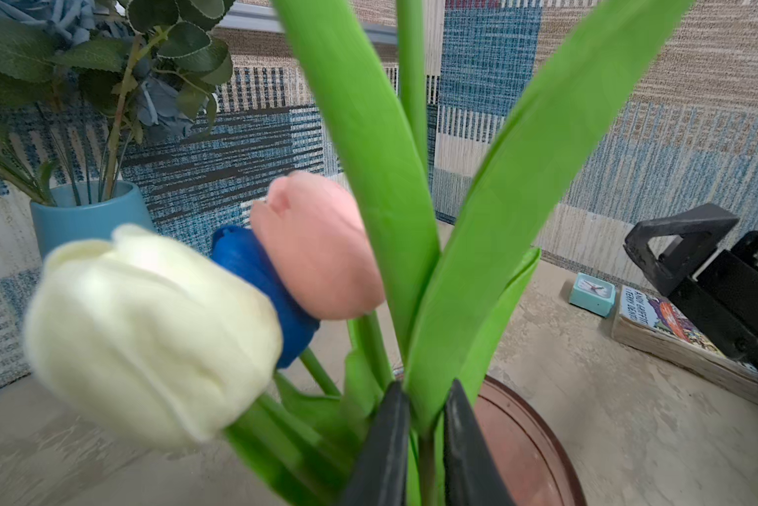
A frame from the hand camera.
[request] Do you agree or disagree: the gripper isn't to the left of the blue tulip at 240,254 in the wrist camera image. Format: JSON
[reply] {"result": "agree"}
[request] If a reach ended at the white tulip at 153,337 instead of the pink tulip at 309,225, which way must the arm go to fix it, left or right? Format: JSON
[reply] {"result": "right"}
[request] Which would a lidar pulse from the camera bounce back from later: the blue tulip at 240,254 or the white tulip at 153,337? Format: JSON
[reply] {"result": "the blue tulip"}
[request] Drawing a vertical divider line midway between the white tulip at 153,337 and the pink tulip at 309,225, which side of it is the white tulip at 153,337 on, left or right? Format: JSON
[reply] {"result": "left"}
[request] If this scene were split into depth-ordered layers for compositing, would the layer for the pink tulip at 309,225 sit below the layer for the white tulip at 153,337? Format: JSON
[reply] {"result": "yes"}
